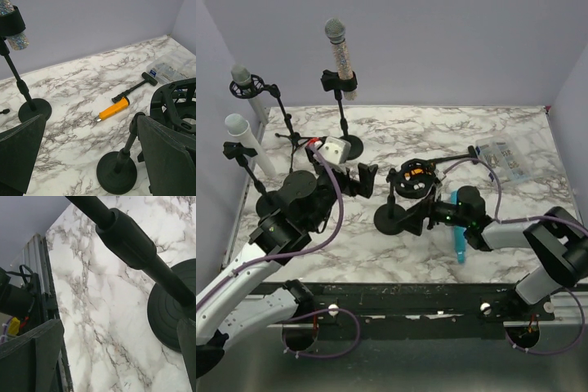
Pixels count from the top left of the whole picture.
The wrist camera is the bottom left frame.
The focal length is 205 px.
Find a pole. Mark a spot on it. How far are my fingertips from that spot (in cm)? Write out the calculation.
Where the fingertips would meet: at (119, 324), depth ≈ 14.9 cm
Pole: at (127, 241), depth ≈ 12.4 cm
Forward = object depth - fingertip depth = 12.4 - 14.9 = -2.5 cm
Right of the fingertips ≈ 0.5 cm
Down from the fingertips ≈ -5.3 cm
Straight-line distance = √(forward² + right² + down²) = √((-2.5)² + 0.5² + (-5.3)²) = 5.9 cm
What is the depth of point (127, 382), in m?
0.24
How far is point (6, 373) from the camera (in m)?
0.08
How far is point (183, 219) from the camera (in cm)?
28.9
